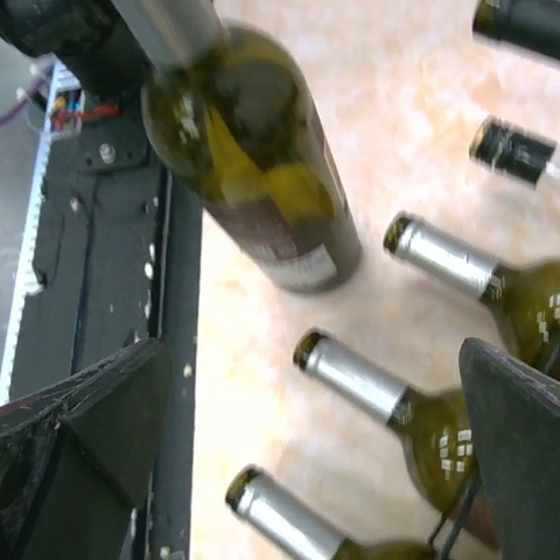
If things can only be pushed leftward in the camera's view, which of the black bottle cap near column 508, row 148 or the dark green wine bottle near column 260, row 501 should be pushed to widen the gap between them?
The dark green wine bottle
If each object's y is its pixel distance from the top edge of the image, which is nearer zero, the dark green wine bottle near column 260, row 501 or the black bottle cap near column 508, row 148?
The black bottle cap
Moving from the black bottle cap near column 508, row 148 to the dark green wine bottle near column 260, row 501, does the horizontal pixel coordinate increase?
No
